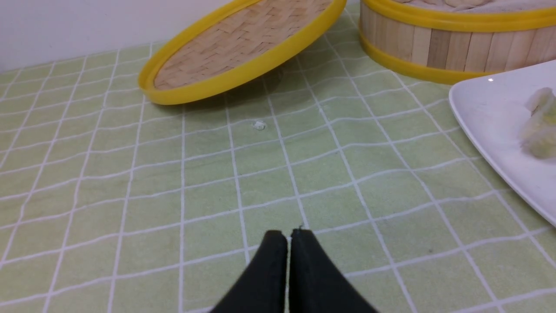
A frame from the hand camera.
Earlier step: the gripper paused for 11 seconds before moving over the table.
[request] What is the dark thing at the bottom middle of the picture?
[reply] It is the tip of the robot's black gripper.
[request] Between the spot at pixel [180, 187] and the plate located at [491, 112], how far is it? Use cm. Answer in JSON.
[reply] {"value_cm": 28.4}
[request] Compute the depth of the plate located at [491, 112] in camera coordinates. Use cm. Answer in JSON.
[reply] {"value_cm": 35.2}
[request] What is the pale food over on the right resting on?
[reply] It is resting on a white plate.
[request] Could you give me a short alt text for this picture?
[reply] A robot gripper reaches over a green checked tablecloth with round woven items with yellow rims and a white plate around the edges.
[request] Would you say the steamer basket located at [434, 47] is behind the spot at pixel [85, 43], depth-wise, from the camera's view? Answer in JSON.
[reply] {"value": false}
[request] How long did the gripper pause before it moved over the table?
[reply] It paused for 11 seconds.
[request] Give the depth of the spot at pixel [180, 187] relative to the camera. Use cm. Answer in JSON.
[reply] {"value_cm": 34.6}
